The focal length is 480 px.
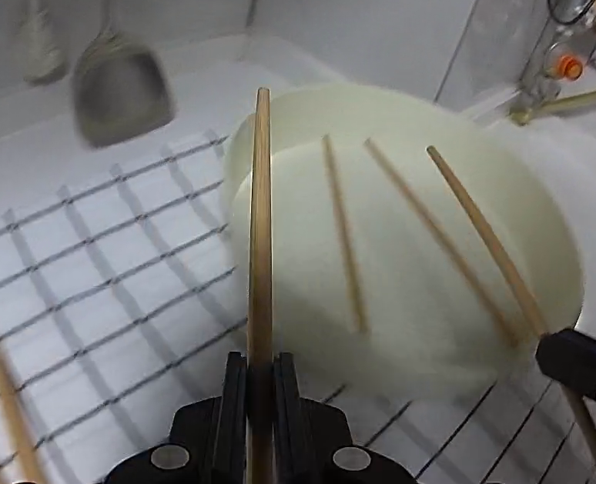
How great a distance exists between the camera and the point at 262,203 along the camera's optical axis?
0.168m

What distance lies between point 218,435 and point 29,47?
1.332 feet

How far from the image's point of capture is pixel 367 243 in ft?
1.192

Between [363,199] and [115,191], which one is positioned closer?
[115,191]

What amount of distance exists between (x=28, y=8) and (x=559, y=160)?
68.2cm

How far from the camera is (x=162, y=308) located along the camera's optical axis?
0.308 meters

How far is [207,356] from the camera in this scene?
0.294m

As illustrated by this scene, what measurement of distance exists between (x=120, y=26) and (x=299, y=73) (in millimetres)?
213

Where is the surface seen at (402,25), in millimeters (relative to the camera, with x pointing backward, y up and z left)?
(-424, 213, -106)

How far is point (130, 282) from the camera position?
31.5 cm

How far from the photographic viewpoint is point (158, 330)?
297 millimetres

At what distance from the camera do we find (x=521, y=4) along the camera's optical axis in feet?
1.466

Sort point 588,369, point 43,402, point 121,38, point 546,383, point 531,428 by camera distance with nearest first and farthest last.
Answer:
point 588,369, point 43,402, point 531,428, point 546,383, point 121,38

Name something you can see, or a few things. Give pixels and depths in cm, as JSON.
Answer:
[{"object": "metal spatula", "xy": [119, 86], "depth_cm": 36.9}, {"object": "wooden chopstick", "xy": [259, 227], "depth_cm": 16.1}, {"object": "cream bowl", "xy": [551, 232], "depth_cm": 36.9}]

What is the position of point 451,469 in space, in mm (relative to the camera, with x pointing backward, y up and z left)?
(-274, -148, -104)

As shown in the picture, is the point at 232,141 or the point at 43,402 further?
the point at 232,141

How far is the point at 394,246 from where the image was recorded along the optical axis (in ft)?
1.210

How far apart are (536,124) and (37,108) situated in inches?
26.59
